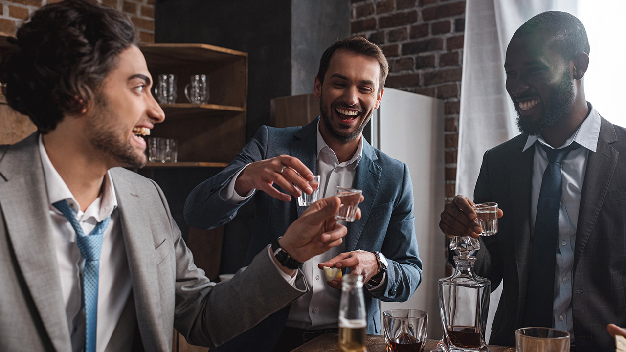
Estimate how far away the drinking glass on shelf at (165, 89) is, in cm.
318.9
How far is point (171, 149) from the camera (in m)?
3.27
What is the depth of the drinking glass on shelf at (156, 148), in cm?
322.1
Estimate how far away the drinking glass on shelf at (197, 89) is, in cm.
322.5
